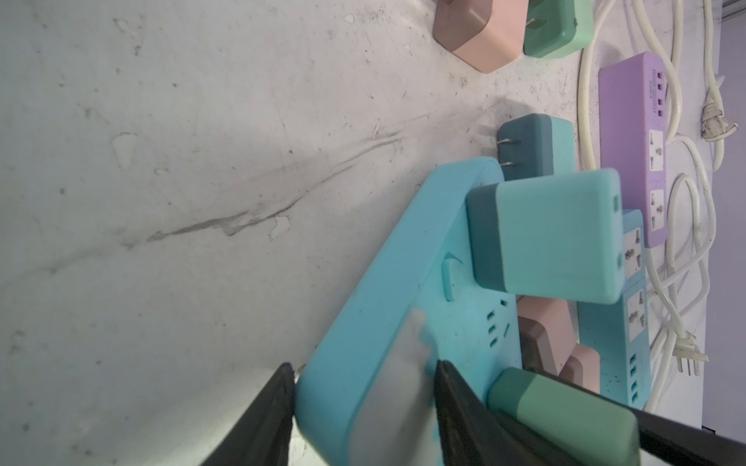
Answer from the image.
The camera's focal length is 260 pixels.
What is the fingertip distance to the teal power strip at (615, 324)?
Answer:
Roughly 23.4 centimetres.
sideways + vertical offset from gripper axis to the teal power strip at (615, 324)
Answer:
20.2 centimetres to the right, 7.2 centimetres down.
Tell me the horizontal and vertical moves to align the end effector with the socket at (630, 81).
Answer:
23.1 centimetres to the right, 9.3 centimetres up.
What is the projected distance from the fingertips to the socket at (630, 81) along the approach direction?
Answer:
Roughly 19.3 centimetres.
